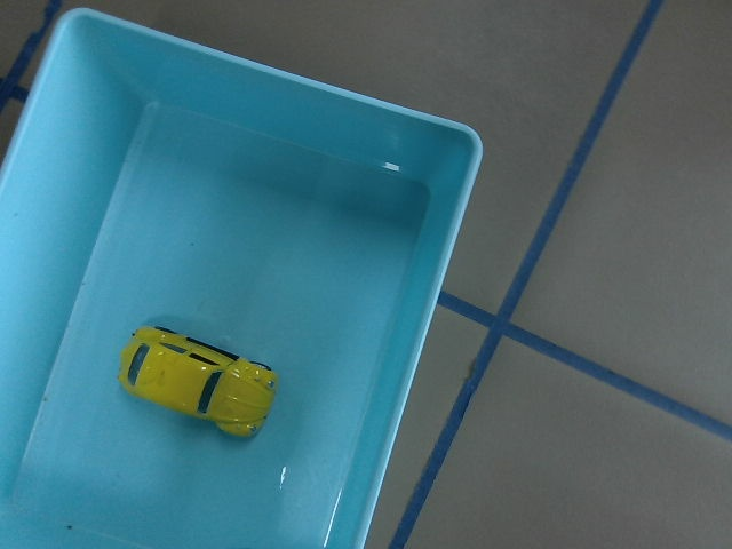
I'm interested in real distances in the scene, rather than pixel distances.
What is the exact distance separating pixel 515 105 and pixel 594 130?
63 millimetres

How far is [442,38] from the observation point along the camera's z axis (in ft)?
1.316

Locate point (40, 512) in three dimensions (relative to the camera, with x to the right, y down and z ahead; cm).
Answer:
(-22.9, 16.8, 36.8)

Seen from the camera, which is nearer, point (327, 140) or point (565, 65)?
point (327, 140)

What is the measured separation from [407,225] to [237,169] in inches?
5.19

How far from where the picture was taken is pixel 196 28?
39.7cm

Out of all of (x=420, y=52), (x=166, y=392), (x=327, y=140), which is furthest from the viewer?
(x=420, y=52)

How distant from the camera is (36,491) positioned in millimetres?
369

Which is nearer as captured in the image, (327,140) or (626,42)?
(327,140)

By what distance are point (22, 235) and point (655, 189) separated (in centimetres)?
43.0

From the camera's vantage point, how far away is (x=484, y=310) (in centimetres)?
38.8

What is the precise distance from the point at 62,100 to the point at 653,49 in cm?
41.6

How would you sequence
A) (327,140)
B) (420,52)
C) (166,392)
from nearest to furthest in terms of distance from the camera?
(166,392)
(327,140)
(420,52)

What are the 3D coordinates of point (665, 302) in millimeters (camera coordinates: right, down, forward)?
(220, 22, 391)

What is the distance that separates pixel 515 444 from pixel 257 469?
185 mm

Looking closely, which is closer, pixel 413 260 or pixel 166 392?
pixel 166 392

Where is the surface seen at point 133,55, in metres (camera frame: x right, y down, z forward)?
(-0.144, -0.134, 0.326)

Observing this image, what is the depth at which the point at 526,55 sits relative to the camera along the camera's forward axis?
0.402m

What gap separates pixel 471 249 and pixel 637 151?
147 mm

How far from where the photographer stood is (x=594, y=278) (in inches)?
15.39

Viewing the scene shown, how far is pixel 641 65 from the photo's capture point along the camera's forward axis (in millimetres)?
404

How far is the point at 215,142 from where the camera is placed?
39.0cm

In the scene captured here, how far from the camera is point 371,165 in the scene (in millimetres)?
387
